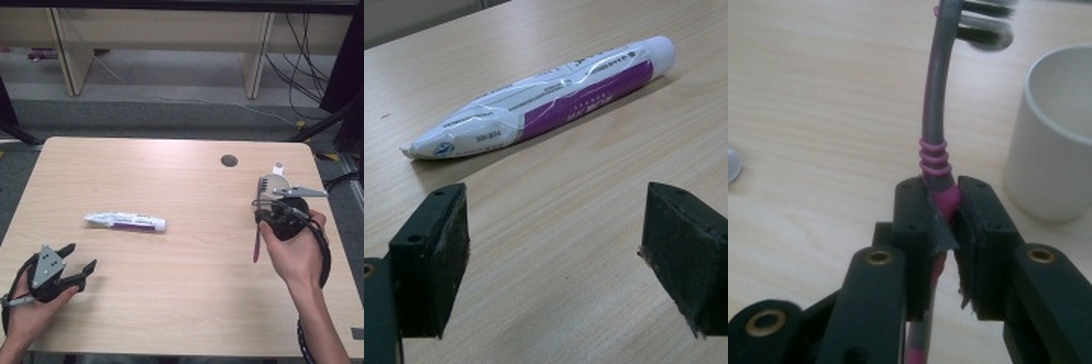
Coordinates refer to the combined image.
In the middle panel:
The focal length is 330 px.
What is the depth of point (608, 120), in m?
0.216
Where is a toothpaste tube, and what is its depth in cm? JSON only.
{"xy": [551, 97], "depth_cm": 20.6}
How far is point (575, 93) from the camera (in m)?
0.209
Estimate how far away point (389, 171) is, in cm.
20.9
